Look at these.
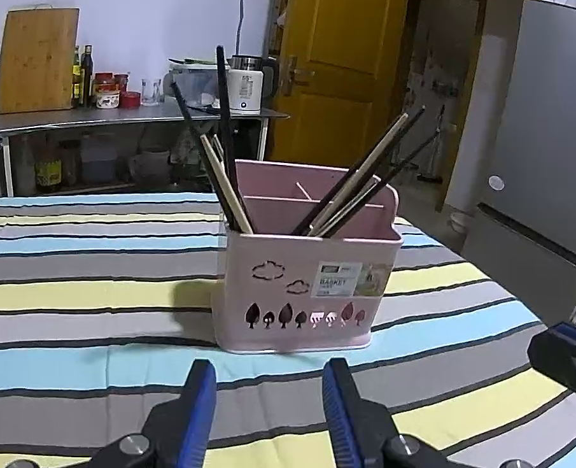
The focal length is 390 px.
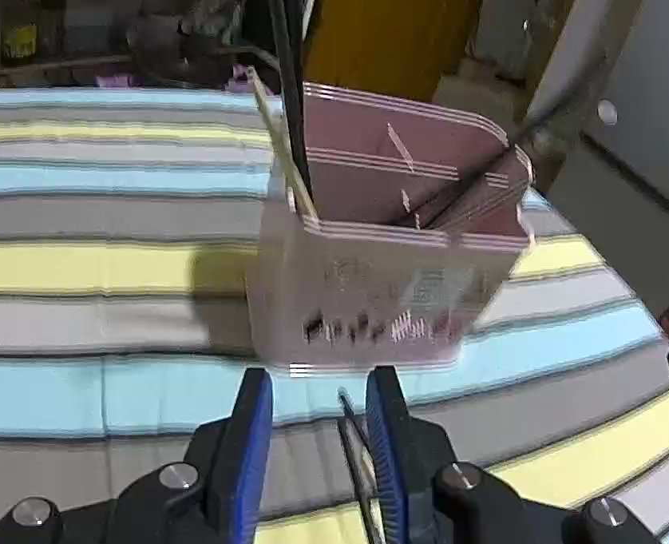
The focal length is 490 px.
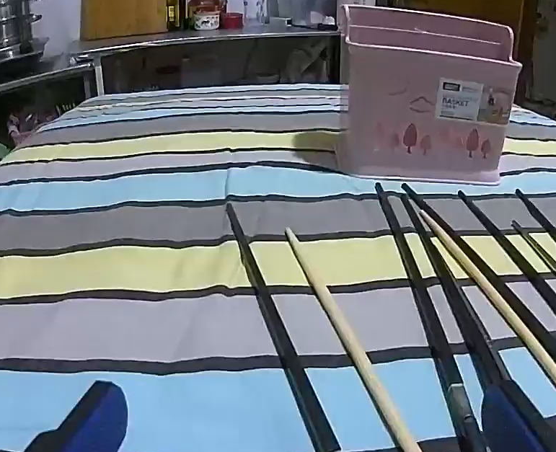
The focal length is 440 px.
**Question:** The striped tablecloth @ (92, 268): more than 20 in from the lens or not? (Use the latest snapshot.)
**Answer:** no

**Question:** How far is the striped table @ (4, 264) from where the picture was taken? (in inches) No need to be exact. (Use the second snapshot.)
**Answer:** I'd estimate 11 in.

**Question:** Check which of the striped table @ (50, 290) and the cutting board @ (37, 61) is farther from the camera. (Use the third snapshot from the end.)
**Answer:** The cutting board is the farther one.

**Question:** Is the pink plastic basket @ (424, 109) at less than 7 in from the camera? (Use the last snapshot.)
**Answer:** no

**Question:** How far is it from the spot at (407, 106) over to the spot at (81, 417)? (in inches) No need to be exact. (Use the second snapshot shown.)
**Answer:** Somewhere around 10 in.

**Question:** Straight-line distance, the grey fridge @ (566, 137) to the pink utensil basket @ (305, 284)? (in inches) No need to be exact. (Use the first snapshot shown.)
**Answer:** ~45 in

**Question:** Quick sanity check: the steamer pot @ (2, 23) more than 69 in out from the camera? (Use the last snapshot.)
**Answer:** no

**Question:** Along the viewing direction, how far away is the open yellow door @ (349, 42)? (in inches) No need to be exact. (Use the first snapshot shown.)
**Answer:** About 70 in from the camera.

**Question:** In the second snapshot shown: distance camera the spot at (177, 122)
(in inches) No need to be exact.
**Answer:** About 19 in from the camera.

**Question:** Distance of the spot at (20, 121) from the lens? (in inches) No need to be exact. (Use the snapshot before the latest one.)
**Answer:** It's roughly 16 in from the lens.

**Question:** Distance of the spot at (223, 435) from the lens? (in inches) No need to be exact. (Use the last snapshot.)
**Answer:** 6 in or so.

